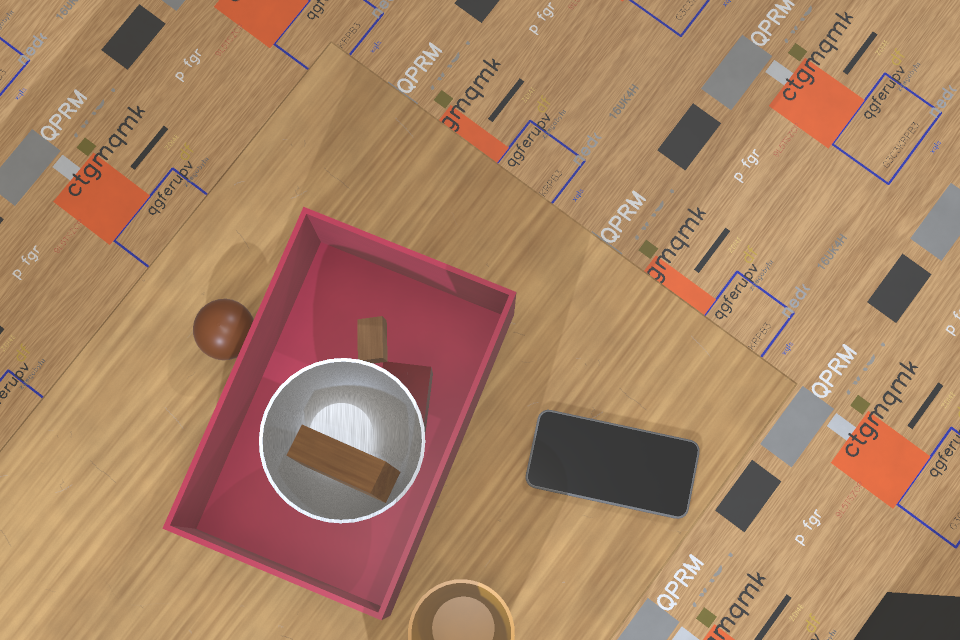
From where this photo was taken, how far away is the phone @ (612, 464)?
1. 1.39 m
2. 0.91 m
1
How far from the bowl @ (350, 418) is the surface at (513, 268)?
1. 0.08 m
2. 0.13 m
3. 0.35 m
4. 0.22 m
4
Tell me the distance between the camera and the surface at (290, 154).
1. 1.45 m
2. 1.03 m
3. 0.73 m
1
